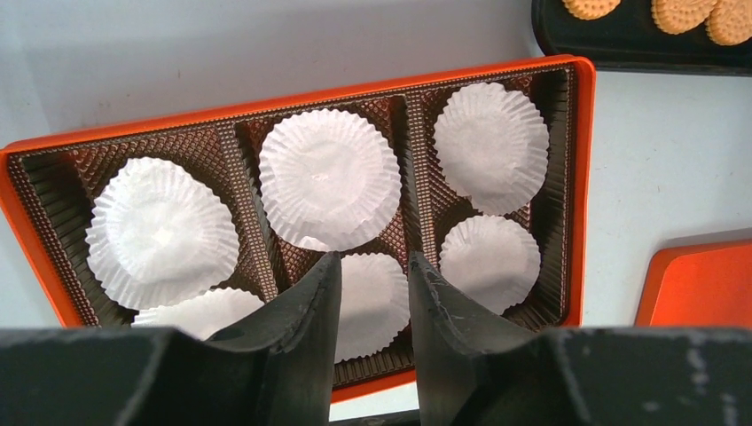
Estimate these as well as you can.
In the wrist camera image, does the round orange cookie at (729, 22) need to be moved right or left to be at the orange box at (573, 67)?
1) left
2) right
1

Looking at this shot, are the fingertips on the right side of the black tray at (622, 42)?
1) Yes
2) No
2

